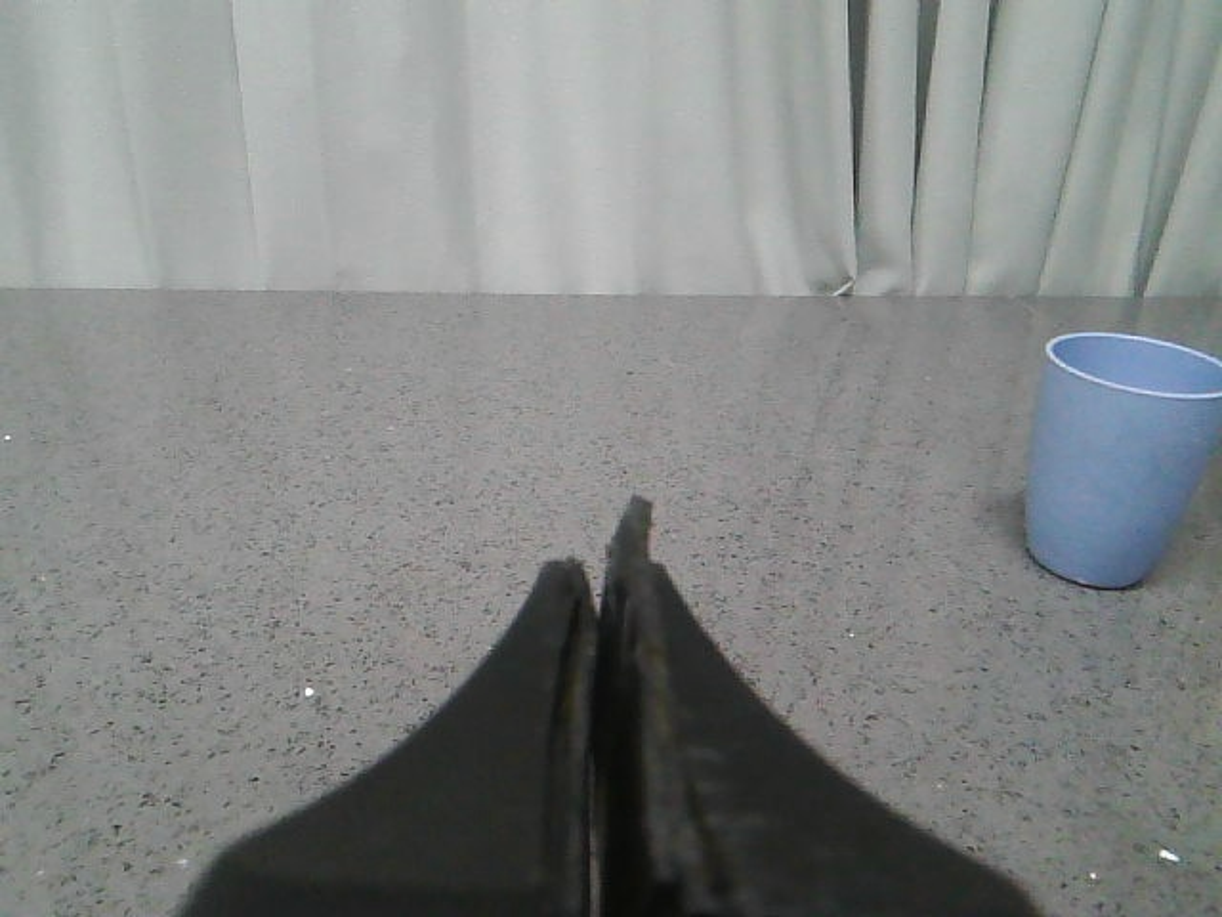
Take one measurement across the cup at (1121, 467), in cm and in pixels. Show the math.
Actual size ≈ 12.1 cm
Endpoints: (1104, 588), (1141, 336)
Size in the image = √((1141 − 1104)² + (588 − 336)²) = 255 px
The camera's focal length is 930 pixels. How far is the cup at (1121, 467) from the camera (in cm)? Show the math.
Depth = focal length × actual size ÷ size in the image = 930 × 12.1 ÷ 255 = 44.1 cm
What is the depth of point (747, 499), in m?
0.514
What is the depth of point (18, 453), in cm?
53.5
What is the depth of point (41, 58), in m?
0.732
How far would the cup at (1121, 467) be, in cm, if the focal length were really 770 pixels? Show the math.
Depth = focal length × actual size ÷ size in the image = 770 × 12.1 ÷ 255 = 36.5 cm
